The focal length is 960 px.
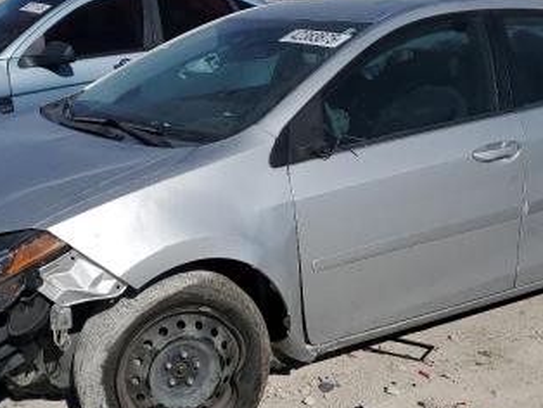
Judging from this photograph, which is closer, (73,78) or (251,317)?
(251,317)

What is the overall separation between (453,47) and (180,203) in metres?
1.55

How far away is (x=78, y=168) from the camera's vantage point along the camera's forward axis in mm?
3604

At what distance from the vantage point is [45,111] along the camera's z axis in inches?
183

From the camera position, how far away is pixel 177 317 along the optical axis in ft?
11.4

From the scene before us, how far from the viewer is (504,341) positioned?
458 cm

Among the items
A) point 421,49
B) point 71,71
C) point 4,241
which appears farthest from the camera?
point 71,71

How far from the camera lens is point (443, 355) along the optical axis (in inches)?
174

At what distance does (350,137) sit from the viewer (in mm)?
3799

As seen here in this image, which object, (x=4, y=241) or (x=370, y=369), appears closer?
(x=4, y=241)

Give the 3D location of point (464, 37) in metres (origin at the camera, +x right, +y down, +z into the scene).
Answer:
(0.85, -0.74, 4.26)

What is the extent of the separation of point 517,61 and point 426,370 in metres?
1.46

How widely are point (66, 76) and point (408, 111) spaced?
3451 millimetres

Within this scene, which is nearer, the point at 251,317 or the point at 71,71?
the point at 251,317

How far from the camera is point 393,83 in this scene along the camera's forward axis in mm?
3989

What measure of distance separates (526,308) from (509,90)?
1.32m

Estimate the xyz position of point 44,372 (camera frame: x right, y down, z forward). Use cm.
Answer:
(-83, 62, 347)

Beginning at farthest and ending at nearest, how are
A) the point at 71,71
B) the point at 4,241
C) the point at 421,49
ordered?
the point at 71,71 → the point at 421,49 → the point at 4,241

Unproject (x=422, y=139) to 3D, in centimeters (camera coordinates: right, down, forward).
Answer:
(62, -27, 395)

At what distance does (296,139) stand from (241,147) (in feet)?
0.73

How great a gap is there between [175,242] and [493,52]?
5.97ft

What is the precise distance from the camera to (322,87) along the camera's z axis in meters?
3.76

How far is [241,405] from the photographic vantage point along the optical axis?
3.65 meters
